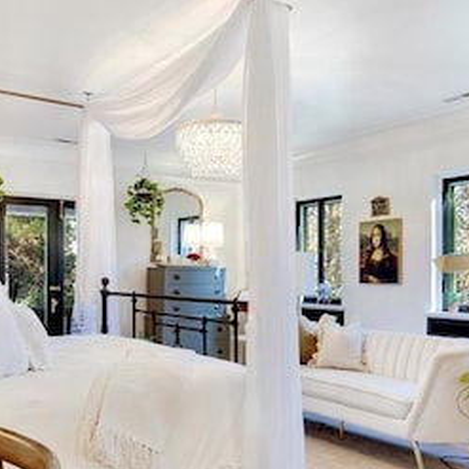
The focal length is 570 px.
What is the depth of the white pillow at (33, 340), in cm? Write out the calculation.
Endpoints: (22, 303), (43, 369)
Actual span ≈ 36.0 cm
Span in pixels = sqrt((43 - 22)^2 + (369 - 303)^2) = 69 px
Distance = focal length * actual span / span in pixels = 570 * 36.0 / 69 = 297.4 cm
